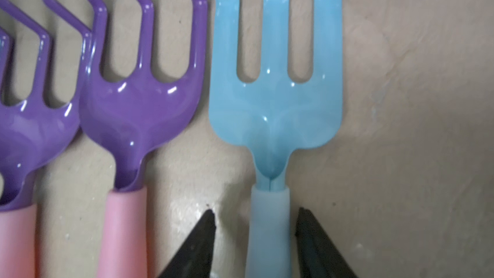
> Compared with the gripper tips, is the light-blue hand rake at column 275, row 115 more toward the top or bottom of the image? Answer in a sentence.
The light-blue hand rake at column 275, row 115 is nearer the top of the image than the gripper tips.
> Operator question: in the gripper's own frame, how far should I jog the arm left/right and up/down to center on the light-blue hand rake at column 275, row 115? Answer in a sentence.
The alignment correction needed for the light-blue hand rake at column 275, row 115 in the gripper's frame is 1 centimetre to the right and 4 centimetres up.
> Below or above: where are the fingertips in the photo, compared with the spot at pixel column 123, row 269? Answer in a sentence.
The fingertips appear above the spot at pixel column 123, row 269 in the photo.
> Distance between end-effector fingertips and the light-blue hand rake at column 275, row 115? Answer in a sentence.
The light-blue hand rake at column 275, row 115 is located 5 centimetres from the end effector's fingertips.
